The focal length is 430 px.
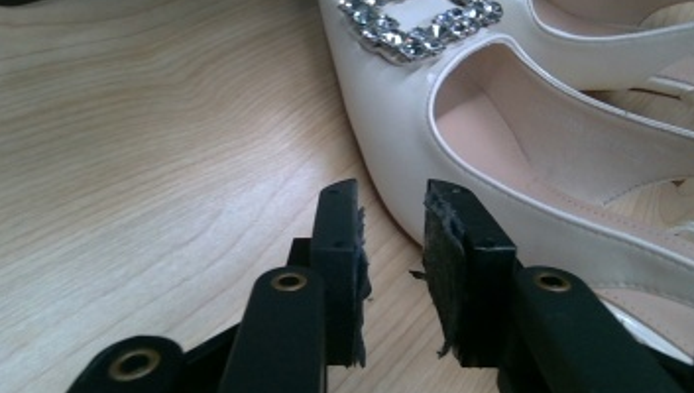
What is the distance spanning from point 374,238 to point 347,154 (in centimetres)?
3.5

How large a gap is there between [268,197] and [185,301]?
0.143ft

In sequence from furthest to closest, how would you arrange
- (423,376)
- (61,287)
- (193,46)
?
1. (193,46)
2. (423,376)
3. (61,287)

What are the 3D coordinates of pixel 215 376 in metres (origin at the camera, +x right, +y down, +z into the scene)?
(-0.021, 0.029, 0.067)

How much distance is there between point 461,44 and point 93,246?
134 mm

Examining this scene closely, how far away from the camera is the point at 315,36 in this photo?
7.37 inches

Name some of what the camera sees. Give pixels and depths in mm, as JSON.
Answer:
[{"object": "sparkling square rhinestone buckle", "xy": [419, 12], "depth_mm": 153}]

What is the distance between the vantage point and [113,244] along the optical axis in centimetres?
12.4

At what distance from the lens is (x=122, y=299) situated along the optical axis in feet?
0.392

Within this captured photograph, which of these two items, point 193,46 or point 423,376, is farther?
point 193,46

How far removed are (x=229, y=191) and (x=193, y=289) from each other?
0.035 meters

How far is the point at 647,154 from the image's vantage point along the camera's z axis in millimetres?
145

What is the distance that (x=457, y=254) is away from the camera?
0.082m

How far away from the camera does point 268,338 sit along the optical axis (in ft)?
0.197

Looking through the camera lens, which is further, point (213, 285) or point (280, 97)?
point (280, 97)

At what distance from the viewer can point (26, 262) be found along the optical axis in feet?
0.377

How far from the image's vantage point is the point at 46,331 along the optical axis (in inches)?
4.33

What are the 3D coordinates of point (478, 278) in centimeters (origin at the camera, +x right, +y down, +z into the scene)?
(2.4, 1.5, 7.6)
